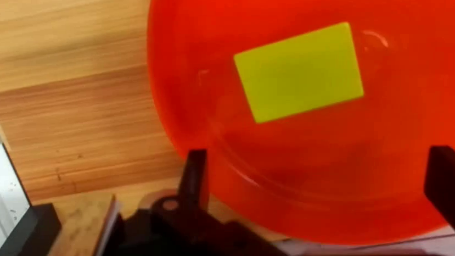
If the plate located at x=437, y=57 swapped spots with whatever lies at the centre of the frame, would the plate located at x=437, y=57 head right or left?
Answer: Left.
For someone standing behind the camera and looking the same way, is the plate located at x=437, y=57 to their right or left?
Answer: Right.
